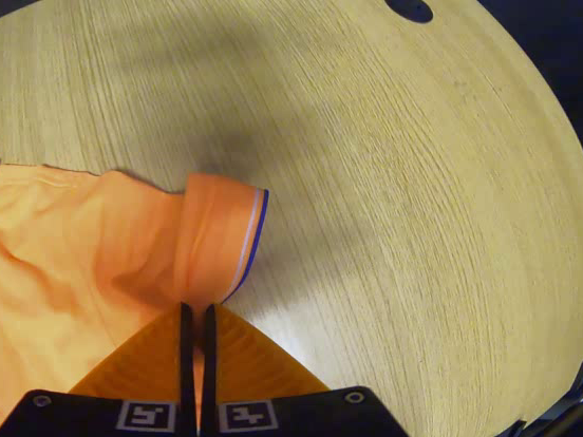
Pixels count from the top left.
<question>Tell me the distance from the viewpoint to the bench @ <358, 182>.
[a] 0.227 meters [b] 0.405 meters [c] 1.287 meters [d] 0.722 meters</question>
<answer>[a]</answer>
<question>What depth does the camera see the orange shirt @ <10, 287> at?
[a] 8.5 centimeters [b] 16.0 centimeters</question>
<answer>[b]</answer>
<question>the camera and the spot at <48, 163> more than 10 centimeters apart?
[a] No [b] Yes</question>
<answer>[b]</answer>
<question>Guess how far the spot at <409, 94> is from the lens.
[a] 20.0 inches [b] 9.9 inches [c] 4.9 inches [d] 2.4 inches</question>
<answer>[b]</answer>
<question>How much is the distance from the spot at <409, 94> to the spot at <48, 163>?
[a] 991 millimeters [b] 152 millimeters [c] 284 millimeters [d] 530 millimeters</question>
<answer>[c]</answer>
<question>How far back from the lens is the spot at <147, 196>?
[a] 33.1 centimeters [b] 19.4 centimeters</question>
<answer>[b]</answer>
